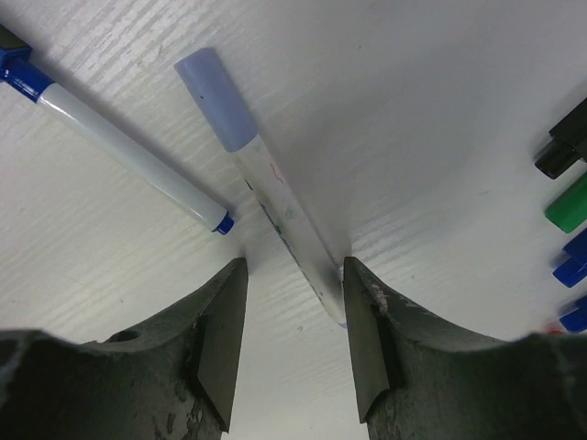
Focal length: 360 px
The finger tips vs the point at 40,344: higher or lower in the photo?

higher

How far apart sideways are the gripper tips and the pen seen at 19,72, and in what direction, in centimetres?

left 7.7

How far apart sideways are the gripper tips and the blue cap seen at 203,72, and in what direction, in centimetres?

left 2.6

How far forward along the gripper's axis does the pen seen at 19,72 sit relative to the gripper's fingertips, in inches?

0.7

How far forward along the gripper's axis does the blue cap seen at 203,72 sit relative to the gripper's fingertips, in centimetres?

2.1

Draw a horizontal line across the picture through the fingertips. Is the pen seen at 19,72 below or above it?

above

